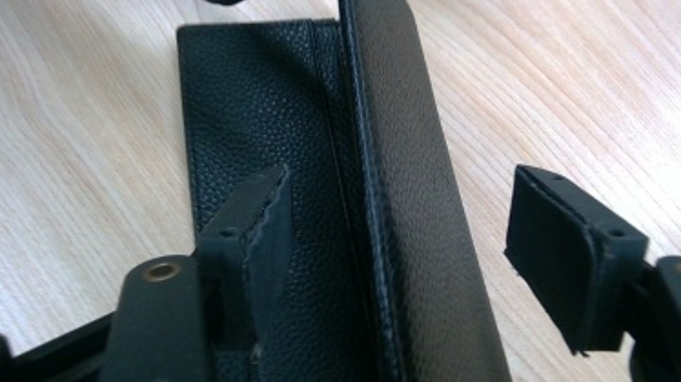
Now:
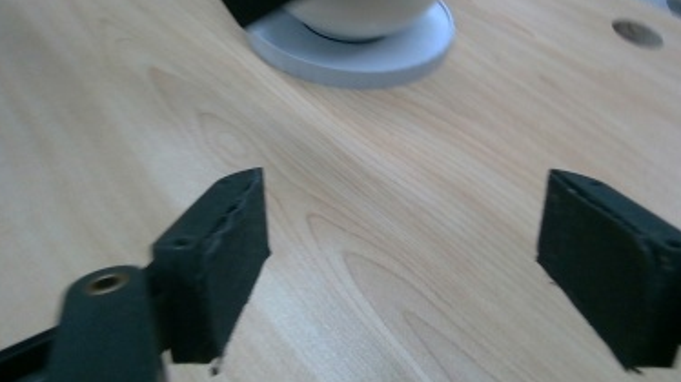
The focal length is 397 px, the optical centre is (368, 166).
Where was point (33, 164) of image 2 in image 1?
out of view
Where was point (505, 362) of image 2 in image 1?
[532, 338]
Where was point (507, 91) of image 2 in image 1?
[582, 2]
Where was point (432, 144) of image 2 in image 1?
[486, 67]
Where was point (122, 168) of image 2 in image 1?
[96, 61]
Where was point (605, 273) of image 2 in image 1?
on the gripper
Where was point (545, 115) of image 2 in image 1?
[620, 42]
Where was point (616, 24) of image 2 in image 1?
out of view
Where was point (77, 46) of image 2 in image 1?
out of view
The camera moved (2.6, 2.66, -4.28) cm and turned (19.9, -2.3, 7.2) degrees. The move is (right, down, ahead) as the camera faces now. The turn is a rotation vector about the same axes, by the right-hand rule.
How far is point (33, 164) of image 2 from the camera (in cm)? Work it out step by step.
Match in image 1: out of view, so can't triangulate
Estimated depth ≈ 19.9 cm
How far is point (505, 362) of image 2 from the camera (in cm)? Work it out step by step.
Match in image 1: (532, 338)
Lens distortion: small
With the camera's turn undone = (532, 338) rotated by (-19.9, 2.3, -7.2) degrees = (632, 514)
Shift in y = 514 - 362 = 152 px
Pixels from centre = 514 - 166 = 348 px
Depth = (focal length · move down - pixels from centre · move ahead) / shift = (397 · 2.66 - 348 · (-4.28)) / 152 = (1056.02 - (-1489.44)) / 152 = 2545.46 / 152 = 16.7 cm
